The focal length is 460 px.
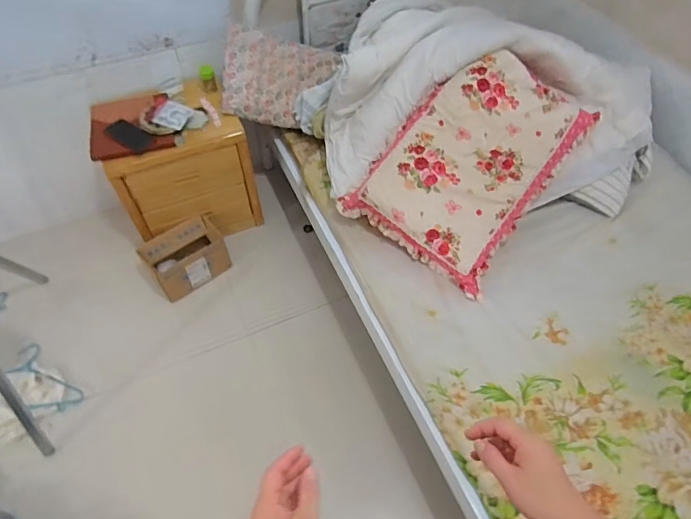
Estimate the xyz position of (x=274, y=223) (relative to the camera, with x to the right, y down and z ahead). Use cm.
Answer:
(-31.4, -16.0, 201.8)

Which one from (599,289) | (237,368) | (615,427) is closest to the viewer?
(615,427)

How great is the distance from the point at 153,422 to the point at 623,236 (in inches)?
65.35

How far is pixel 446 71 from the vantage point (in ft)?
4.48

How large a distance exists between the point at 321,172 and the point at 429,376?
2.642ft

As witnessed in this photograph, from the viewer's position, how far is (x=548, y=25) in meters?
1.80

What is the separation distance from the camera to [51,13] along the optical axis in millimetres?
1475

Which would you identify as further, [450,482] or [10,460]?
[10,460]

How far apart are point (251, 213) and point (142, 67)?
2.141ft

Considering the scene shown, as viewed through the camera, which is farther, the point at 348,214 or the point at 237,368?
the point at 237,368

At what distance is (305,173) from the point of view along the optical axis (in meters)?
1.63

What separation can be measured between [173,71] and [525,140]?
1.26 m

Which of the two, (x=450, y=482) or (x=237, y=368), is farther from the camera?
(x=237, y=368)

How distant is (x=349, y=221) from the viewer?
1.45m

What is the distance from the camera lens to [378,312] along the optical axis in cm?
132.0

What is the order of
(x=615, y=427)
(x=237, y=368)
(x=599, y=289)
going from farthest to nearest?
1. (x=237, y=368)
2. (x=599, y=289)
3. (x=615, y=427)

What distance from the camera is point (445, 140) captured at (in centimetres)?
131.0

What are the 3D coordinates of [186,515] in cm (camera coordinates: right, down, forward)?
(-48.5, 78.2, 140.2)

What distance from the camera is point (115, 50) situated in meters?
1.60

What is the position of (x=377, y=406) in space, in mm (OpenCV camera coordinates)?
(110, 515, 1601)

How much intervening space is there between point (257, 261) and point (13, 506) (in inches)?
43.71

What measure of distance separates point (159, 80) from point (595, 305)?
5.409ft

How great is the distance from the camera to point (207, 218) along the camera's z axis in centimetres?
179.1
